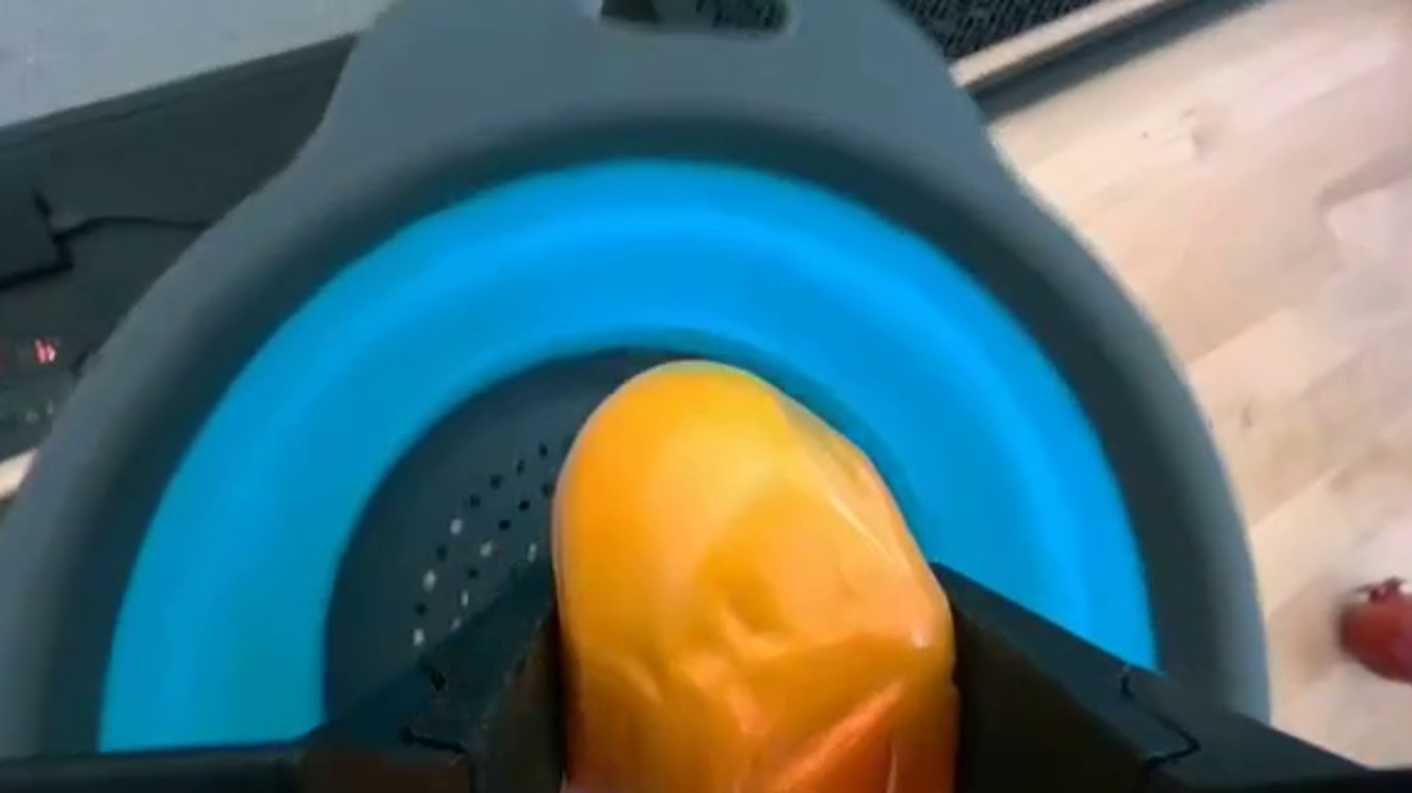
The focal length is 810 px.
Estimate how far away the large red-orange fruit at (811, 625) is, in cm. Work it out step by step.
Physical size ~ 4.2 cm
Edges: (559, 627), (953, 624)
Size in the image = sqrt((953 - 559)**2 + (627 - 624)**2) = 394 px
Depth = focal length * physical size / size in the image = 810 * 4.2 / 394 = 8.6 cm
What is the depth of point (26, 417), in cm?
56.1
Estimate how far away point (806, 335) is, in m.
0.170
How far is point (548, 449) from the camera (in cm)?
17.4
